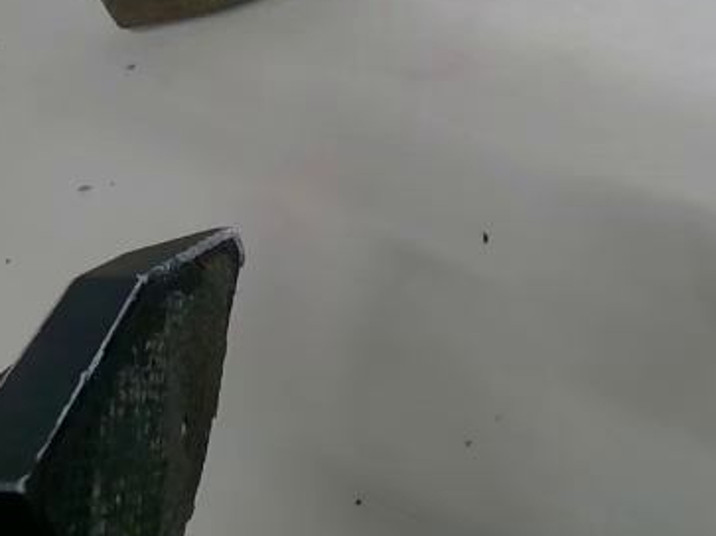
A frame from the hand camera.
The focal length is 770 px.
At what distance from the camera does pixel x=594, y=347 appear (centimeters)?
13.4
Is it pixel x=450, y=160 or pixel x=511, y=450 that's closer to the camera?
pixel x=511, y=450
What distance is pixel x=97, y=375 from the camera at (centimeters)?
6.6
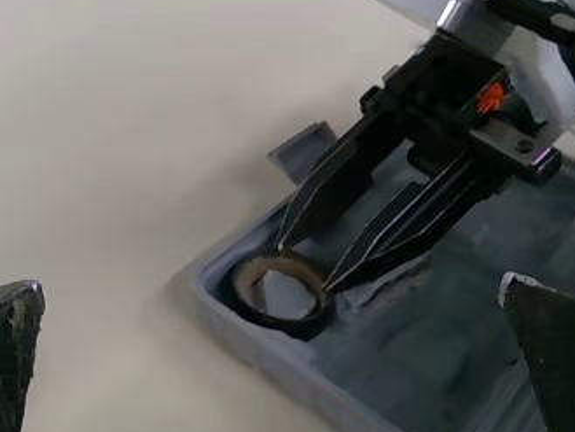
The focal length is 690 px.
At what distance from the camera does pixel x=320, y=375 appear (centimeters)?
23.8
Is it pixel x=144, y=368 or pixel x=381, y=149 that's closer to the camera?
pixel x=144, y=368
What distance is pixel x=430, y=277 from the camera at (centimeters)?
28.8
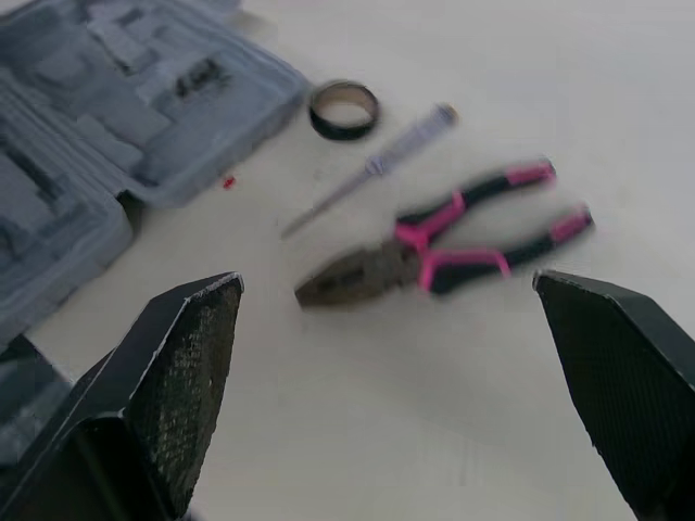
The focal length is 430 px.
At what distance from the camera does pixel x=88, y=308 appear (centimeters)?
21.2
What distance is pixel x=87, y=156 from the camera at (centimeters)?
23.9
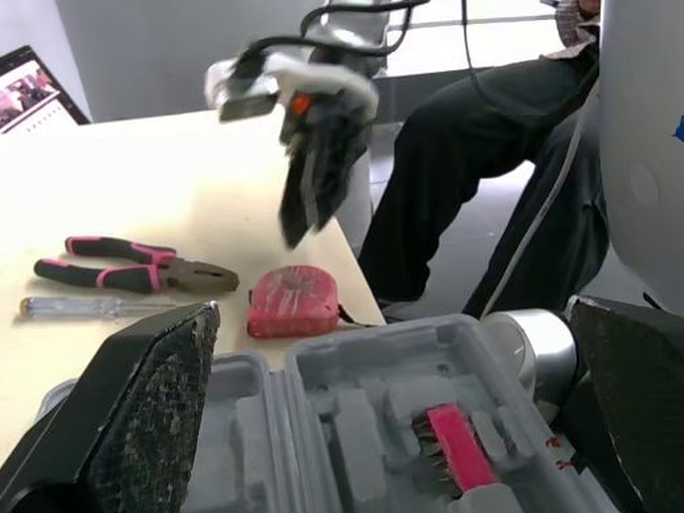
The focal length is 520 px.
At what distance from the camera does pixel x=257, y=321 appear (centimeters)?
33.3
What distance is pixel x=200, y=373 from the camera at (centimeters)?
9.3
